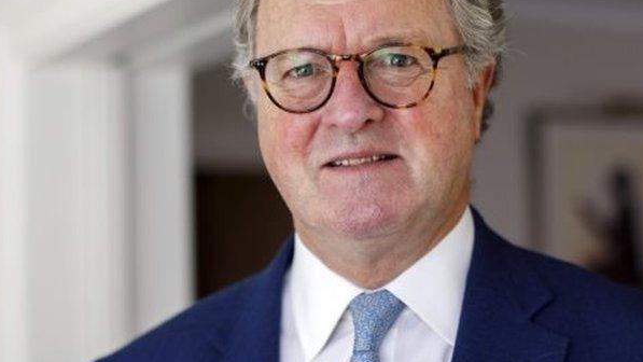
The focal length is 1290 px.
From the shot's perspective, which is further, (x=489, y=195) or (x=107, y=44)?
(x=489, y=195)

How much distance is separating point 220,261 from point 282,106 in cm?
418

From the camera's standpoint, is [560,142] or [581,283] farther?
[560,142]

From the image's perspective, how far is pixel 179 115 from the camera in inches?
110

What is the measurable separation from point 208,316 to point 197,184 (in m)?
3.88

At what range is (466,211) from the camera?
61.8 inches

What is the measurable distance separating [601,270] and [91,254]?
11.0 feet

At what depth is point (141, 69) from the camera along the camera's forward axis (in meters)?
2.74

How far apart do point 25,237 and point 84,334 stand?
0.76ft

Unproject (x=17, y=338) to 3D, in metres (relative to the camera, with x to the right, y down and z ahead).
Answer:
(-0.62, 0.32, 2.64)

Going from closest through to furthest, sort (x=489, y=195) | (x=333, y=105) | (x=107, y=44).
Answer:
(x=333, y=105) → (x=107, y=44) → (x=489, y=195)

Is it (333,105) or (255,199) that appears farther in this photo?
(255,199)

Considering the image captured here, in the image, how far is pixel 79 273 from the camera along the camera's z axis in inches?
105

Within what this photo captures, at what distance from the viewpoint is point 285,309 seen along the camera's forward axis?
1.64 m

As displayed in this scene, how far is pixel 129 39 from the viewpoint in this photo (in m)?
2.45

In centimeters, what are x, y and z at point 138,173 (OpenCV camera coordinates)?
(-39, -1, 275)

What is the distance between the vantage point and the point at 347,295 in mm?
1518

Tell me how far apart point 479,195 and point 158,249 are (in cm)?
284

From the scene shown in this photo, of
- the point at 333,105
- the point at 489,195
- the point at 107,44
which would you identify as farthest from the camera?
the point at 489,195

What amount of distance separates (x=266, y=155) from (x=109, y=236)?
124cm

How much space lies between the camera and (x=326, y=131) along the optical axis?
4.65ft

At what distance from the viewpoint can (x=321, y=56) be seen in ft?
4.66

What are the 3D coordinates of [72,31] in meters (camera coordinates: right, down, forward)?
(-0.47, -0.28, 2.42)
